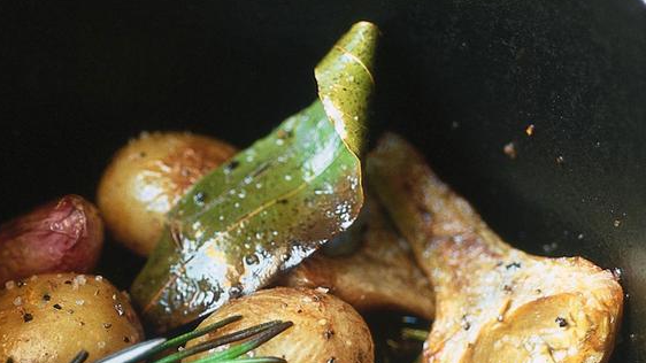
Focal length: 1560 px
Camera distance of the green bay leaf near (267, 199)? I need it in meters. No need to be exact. About 0.32 meters
